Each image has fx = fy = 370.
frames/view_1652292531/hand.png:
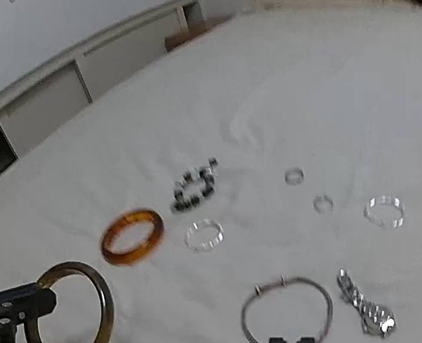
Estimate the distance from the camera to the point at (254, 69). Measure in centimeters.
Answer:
The camera is separated from the point at (254, 69) by 76.2 cm.
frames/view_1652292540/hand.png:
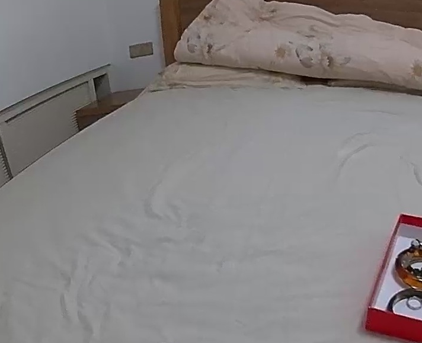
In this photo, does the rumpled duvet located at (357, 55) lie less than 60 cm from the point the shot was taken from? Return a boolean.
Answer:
false
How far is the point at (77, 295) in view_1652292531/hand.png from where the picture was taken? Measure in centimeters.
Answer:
Looking through the camera, the point at (77, 295) in view_1652292531/hand.png is about 34.5 cm away.
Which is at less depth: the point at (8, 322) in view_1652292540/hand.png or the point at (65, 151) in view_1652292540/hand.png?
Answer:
Out of the point at (8, 322) in view_1652292540/hand.png and the point at (65, 151) in view_1652292540/hand.png, closest to the camera is the point at (8, 322) in view_1652292540/hand.png.
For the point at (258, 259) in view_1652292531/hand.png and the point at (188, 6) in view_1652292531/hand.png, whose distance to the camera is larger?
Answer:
Of the point at (258, 259) in view_1652292531/hand.png and the point at (188, 6) in view_1652292531/hand.png, the one with the larger depth is the point at (188, 6) in view_1652292531/hand.png.
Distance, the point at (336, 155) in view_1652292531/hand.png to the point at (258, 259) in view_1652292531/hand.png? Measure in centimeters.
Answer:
The distance separating the point at (336, 155) in view_1652292531/hand.png and the point at (258, 259) in view_1652292531/hand.png is roughly 17.0 cm.
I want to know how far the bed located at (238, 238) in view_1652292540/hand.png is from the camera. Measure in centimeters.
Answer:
From the lens, the bed located at (238, 238) in view_1652292540/hand.png is about 53.8 cm away.
